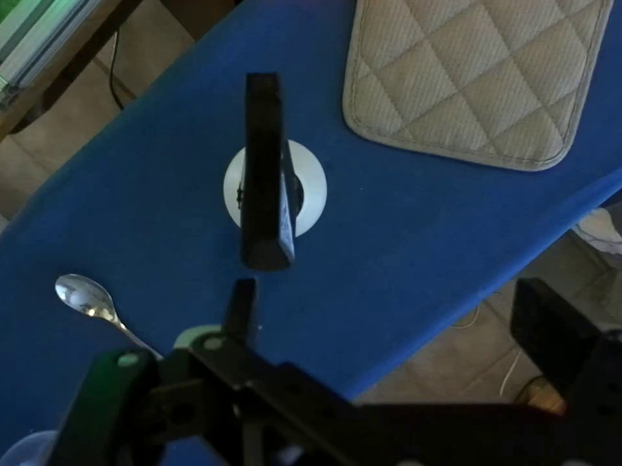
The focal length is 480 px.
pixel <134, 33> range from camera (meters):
1.16
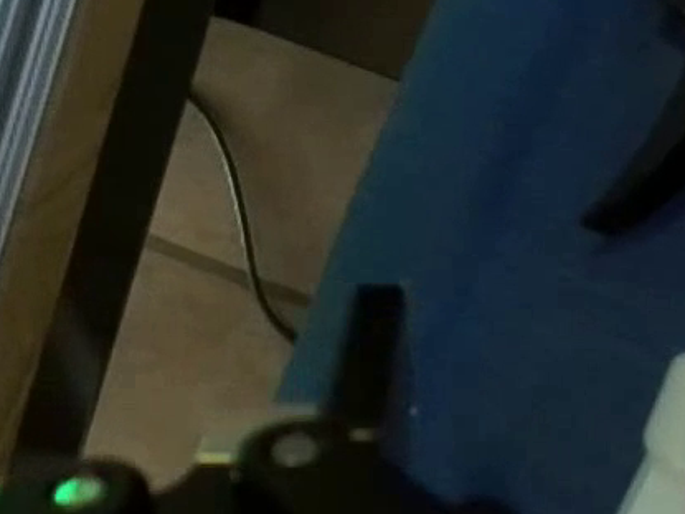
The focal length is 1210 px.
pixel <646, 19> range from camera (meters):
0.19
